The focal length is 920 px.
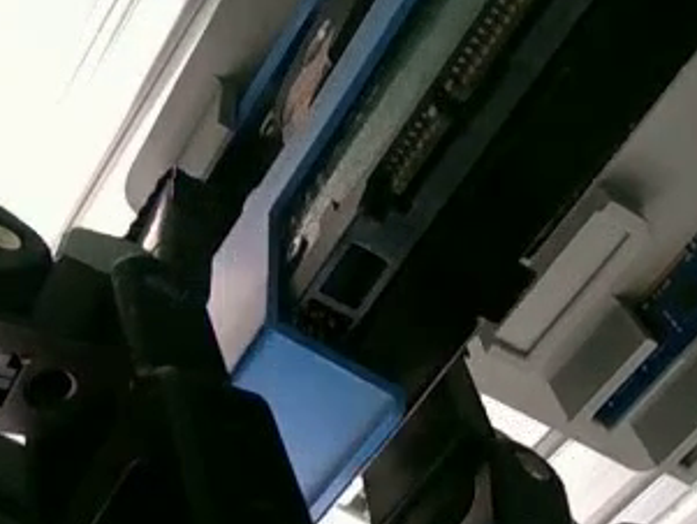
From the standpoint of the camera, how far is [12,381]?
0.340 ft

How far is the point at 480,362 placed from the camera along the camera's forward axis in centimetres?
29.7

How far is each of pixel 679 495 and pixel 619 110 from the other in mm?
275

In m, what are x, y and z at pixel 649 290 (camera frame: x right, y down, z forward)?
(0.091, 0.009, 0.293)

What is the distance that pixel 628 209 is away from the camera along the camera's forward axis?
0.912 feet

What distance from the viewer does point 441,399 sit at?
5.42 inches

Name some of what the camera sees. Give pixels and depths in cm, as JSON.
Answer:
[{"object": "disk", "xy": [494, 24], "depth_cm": 10.6}]

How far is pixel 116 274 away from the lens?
11.9cm

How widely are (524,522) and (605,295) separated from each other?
186mm

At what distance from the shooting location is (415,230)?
0.113m

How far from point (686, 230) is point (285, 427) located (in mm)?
200

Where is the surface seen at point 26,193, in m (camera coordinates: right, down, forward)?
(-0.096, -0.021, 0.268)

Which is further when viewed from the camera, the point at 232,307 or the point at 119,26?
the point at 119,26

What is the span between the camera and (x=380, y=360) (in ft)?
0.394

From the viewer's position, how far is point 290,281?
123mm

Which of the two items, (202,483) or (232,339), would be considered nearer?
(202,483)

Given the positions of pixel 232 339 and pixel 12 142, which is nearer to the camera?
pixel 232 339

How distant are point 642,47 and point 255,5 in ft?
0.525
